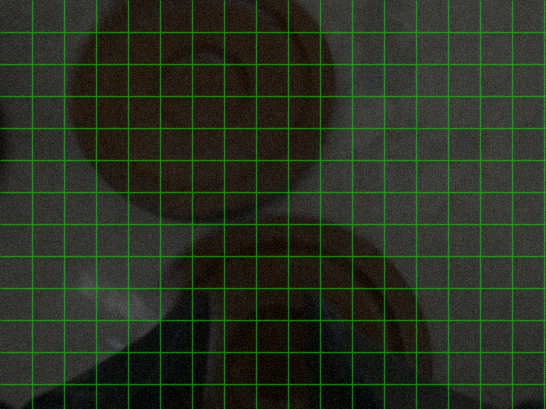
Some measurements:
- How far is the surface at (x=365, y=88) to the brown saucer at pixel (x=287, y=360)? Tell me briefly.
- About 0.118 meters, straight-line.
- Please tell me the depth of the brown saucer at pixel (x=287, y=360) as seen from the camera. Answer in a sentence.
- It's about 0.186 meters away.
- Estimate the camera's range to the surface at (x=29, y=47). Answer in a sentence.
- That's 0.231 meters.
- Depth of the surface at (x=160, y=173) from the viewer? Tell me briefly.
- Somewhere near 0.203 meters.
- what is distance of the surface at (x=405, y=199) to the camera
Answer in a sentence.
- That's 0.207 meters.
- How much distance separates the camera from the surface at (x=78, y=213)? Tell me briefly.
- Close to 0.209 meters.
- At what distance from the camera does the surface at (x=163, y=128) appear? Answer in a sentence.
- That's 0.209 meters.
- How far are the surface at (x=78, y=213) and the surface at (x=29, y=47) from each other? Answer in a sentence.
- My estimate is 0.083 meters.
